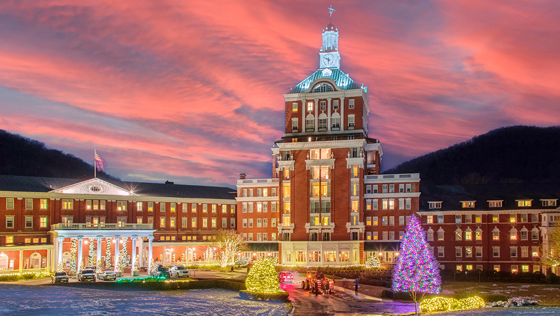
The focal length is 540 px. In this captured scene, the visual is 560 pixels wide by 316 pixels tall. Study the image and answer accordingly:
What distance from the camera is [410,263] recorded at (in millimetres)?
50571

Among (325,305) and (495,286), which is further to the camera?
(495,286)

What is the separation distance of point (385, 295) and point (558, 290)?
2360 cm

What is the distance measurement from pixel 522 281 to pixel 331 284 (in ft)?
105

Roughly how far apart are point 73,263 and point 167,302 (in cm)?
3059

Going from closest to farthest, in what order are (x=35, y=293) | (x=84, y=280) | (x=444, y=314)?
(x=444, y=314), (x=35, y=293), (x=84, y=280)

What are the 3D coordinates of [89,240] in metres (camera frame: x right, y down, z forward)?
(-27.76, 12.02, 79.05)

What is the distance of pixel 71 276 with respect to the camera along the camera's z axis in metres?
72.4

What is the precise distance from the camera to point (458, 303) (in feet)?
147

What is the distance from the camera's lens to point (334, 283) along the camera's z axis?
69.4 meters

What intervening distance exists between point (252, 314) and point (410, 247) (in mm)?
16308

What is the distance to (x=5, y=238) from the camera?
262ft

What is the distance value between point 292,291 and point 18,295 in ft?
91.0

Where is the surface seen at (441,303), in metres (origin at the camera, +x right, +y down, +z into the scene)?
(13.44, 12.06, 44.67)

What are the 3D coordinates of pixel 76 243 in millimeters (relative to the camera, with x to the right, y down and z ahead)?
(-28312, 11880, 75369)

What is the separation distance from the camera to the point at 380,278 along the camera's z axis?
73.5 metres

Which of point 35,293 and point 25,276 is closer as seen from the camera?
point 35,293

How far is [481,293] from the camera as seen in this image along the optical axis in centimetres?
6066

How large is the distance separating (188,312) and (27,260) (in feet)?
150

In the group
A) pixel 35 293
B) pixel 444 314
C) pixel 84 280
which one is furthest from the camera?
pixel 84 280

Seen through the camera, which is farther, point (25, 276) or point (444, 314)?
point (25, 276)

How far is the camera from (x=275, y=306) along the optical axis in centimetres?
4903

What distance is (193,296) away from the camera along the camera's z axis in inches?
2115
